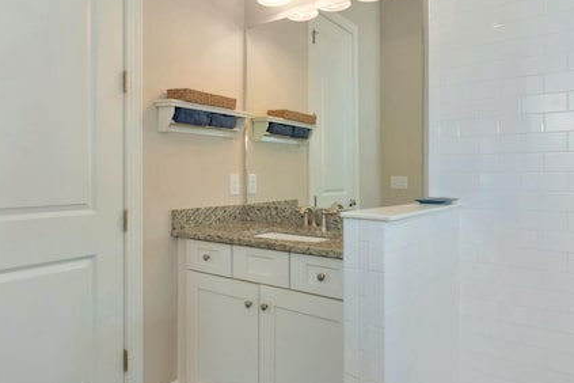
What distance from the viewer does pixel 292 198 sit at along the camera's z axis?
238 centimetres

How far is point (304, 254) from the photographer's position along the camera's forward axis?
5.49ft

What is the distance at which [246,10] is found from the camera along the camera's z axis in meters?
2.51

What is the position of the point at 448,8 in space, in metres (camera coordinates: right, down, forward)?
(0.67, -0.76, 1.78)

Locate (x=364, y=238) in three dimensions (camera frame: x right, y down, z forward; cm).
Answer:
(21, 13, 116)

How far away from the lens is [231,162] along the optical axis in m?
2.40

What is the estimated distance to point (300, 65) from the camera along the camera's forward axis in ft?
7.77

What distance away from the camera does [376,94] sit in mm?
2060

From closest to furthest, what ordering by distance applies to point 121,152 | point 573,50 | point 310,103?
point 573,50 < point 121,152 < point 310,103

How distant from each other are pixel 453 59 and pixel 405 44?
0.92 ft

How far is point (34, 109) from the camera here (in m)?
1.51

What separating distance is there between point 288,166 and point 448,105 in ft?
3.11

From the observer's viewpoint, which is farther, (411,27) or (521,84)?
(411,27)

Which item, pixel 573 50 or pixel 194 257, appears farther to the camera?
pixel 194 257

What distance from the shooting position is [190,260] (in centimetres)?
207

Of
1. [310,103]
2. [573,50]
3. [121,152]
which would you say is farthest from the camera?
[310,103]

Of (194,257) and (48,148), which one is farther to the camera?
(194,257)

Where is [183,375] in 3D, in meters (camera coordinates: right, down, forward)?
(-0.52, 0.92, 2.08)

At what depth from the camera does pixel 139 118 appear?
6.14ft

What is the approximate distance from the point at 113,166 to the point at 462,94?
4.93ft

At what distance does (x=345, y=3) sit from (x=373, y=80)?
443mm

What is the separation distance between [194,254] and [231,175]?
0.55m

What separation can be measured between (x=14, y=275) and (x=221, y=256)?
84cm
